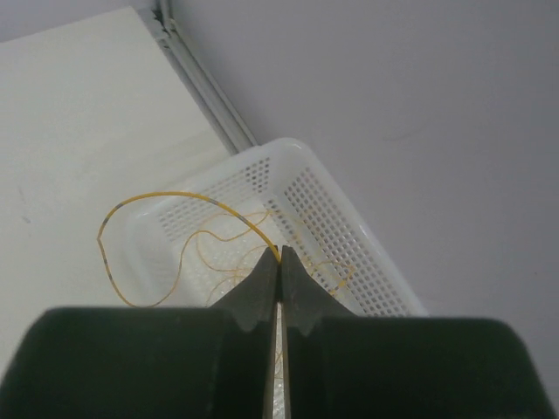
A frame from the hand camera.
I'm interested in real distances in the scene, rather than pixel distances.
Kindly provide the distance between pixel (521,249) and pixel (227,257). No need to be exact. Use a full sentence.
Taking depth into account, pixel (521,249) and pixel (227,257) are 35 centimeters apart.
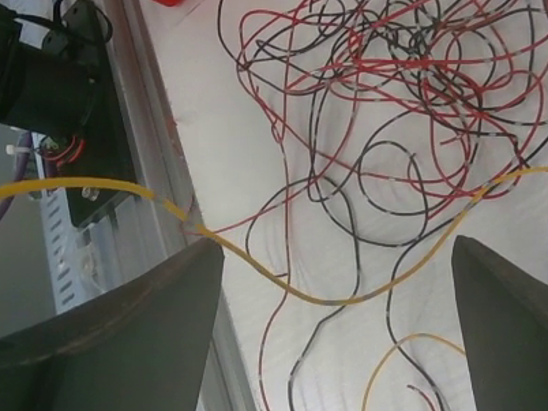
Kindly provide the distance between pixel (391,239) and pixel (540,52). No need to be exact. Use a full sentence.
Taking depth into account, pixel (391,239) and pixel (540,52) are 11 centimeters apart.
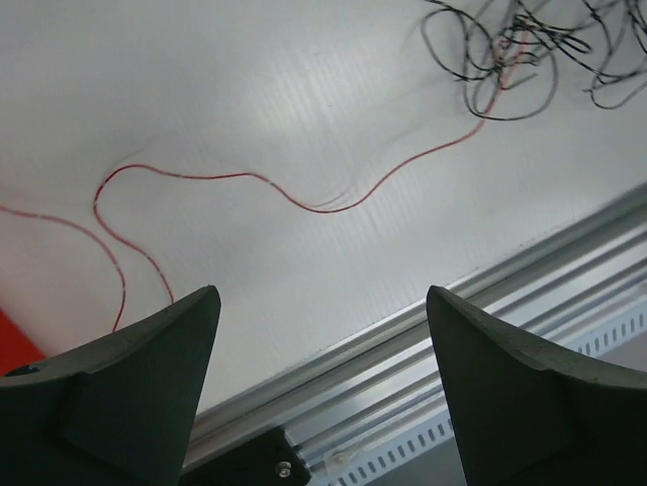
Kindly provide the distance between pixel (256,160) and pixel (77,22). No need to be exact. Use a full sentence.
Taking depth into account, pixel (256,160) and pixel (77,22) are 12 centimeters apart.
